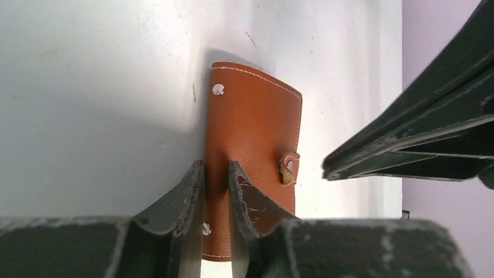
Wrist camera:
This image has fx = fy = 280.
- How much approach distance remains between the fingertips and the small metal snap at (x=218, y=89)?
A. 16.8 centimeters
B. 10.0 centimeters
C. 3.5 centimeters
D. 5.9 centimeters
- C
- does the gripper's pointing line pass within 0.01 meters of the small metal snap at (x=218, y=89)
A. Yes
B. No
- B
